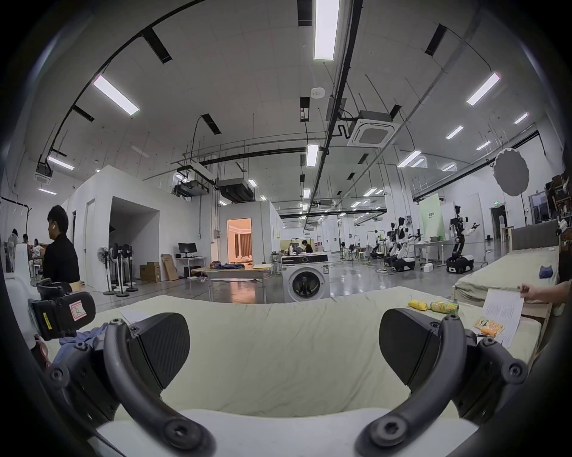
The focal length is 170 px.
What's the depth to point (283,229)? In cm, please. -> 841.7 cm from the camera.
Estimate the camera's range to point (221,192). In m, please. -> Somewhere near 6.175 m.
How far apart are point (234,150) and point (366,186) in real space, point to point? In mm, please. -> It's about 7129 mm.
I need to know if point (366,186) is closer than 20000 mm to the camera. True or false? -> true
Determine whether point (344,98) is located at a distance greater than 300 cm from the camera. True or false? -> true
